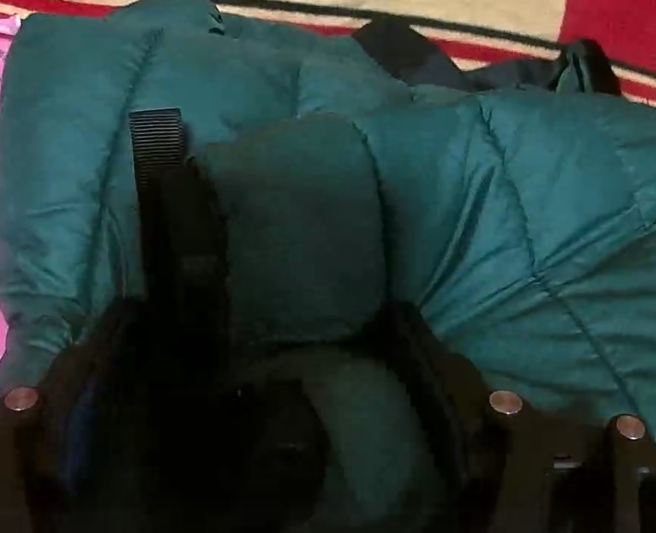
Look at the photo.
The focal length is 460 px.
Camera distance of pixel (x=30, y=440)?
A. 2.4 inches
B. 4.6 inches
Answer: A
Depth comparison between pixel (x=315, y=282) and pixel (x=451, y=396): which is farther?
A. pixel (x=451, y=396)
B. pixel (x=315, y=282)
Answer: B
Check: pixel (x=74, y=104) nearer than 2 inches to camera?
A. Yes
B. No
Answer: B
